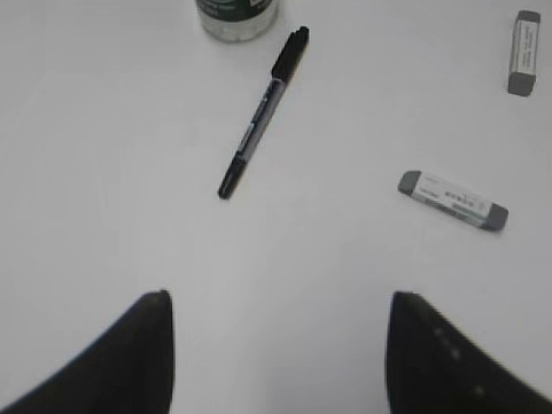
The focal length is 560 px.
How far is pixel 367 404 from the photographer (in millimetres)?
317

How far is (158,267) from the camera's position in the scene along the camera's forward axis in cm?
34.7

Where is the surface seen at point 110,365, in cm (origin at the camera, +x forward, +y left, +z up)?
(8.8, 2.5, -2.4)

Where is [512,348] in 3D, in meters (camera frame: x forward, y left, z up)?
(0.325, -0.132, -0.079)

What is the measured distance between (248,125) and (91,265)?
0.14 m

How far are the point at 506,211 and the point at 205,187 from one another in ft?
0.61

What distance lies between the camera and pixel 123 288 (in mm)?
343

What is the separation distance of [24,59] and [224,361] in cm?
26.1

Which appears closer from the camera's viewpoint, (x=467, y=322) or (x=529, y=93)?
(x=467, y=322)

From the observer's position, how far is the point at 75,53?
0.41 m

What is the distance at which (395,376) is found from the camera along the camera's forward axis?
113mm

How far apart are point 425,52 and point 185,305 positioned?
24.1 centimetres

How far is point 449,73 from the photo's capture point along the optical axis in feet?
1.29

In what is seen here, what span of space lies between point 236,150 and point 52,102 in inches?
5.46

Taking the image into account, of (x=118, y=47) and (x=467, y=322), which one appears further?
(x=118, y=47)

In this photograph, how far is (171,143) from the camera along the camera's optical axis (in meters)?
0.38

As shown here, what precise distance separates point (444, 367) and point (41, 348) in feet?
0.97

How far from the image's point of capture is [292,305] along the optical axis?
1.105ft

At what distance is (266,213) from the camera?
358 mm

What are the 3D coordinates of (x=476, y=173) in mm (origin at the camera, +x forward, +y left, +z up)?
(365, -129, 22)

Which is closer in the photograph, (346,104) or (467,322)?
(467,322)

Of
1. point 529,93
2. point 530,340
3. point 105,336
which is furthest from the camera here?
point 529,93

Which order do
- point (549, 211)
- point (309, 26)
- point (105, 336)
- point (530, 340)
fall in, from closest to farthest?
1. point (105, 336)
2. point (530, 340)
3. point (549, 211)
4. point (309, 26)
